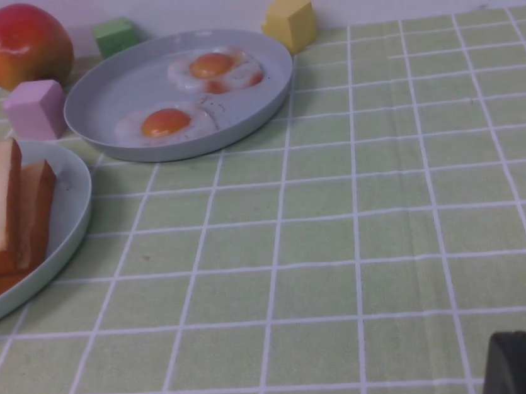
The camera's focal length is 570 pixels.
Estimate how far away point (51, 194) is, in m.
0.399
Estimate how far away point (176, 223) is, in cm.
36.8
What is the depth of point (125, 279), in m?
0.338
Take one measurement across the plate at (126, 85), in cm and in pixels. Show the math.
True span ≈ 18.2 cm
Edge pixels: (66, 122), (292, 71)
Span in pixels = √((292 − 66)² + (122 − 71)²) = 232 px
